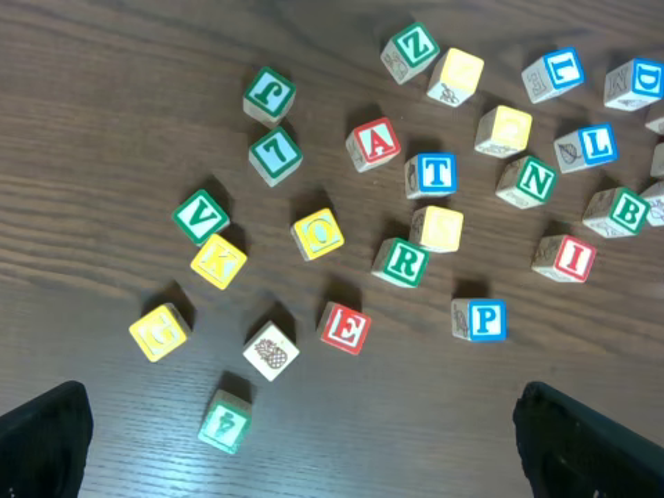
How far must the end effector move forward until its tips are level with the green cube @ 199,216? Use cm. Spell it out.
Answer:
twenty-three centimetres
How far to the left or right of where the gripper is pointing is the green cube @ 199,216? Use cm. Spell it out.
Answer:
left seven centimetres
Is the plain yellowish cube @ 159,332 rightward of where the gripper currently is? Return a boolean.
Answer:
false
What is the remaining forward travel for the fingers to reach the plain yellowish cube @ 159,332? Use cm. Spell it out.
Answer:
nineteen centimetres
